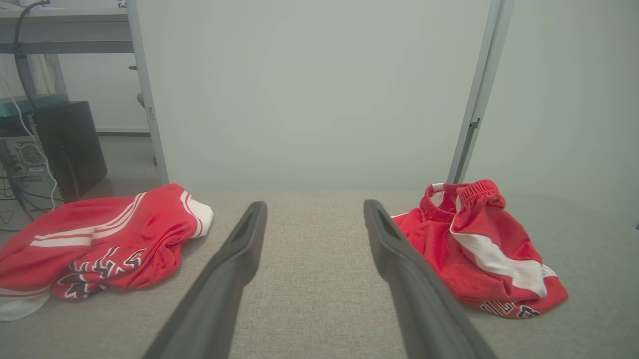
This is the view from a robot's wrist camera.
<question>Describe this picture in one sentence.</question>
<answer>Two crumpled red and white pieces of clothing lie on a grey surface, with two dark gripper fingers reaching in between them.</answer>
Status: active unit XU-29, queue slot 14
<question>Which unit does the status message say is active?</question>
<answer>The active unit is XU-29.</answer>
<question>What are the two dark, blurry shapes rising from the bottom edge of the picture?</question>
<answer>They are the fingers of the gripper.</answer>
<question>From the camera, how far is the spot at pixel 190,178? Use cm.</question>
<answer>~77 centimetres</answer>
<question>Range to the spot at pixel 433,323? Use cm.</question>
<answer>~5 centimetres</answer>
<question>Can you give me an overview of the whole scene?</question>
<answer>A gripper's two dark fingers point forward over a plain grey surface, with a crumpled red and white garment on either side. Pale panels stand behind them. At the left, a desk with cables and a black box-shaped object can be seen in the background.</answer>
